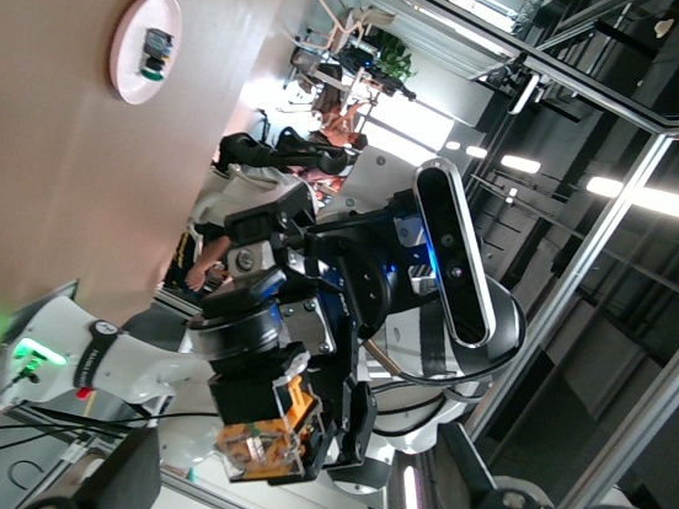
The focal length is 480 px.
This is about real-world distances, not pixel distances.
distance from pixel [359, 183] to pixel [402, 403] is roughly 15.3 inches
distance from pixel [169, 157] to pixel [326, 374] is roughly 35.8 inches
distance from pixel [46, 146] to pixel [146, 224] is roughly 20.1 inches
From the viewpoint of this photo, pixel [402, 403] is 24.4 inches away.
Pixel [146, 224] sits 45.0 inches from the camera.
